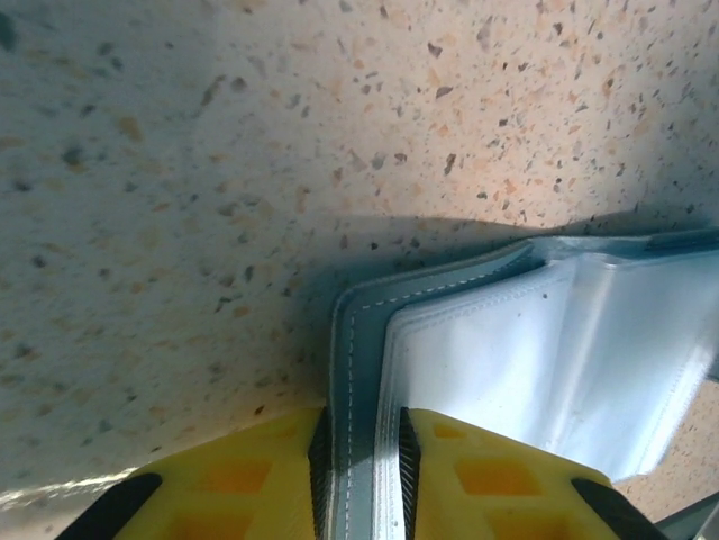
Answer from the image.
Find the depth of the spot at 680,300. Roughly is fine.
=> 14 cm
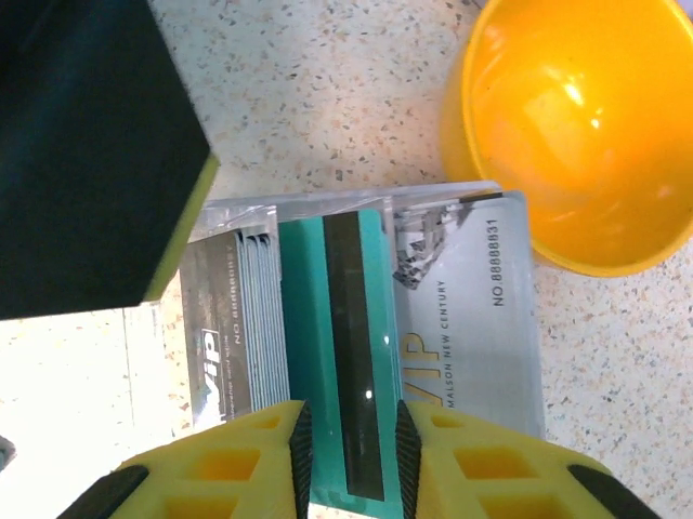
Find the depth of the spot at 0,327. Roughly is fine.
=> 14 cm
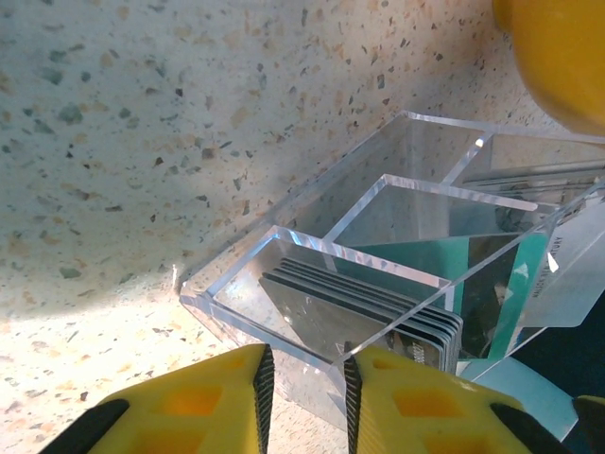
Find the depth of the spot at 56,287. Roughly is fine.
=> 8 cm
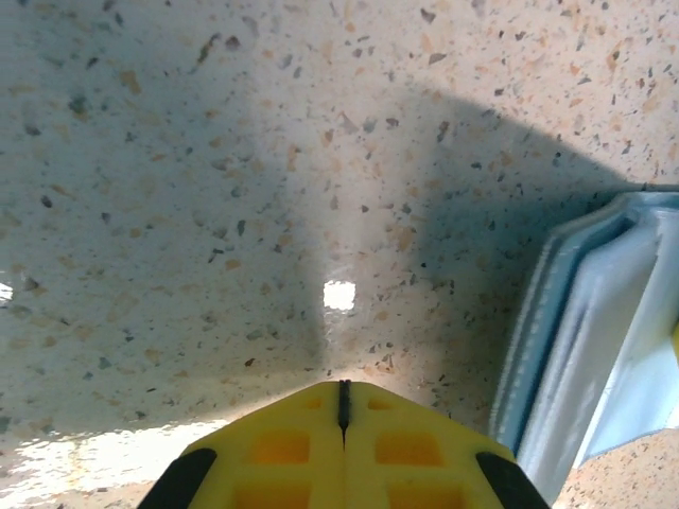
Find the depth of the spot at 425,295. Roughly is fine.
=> 10 cm
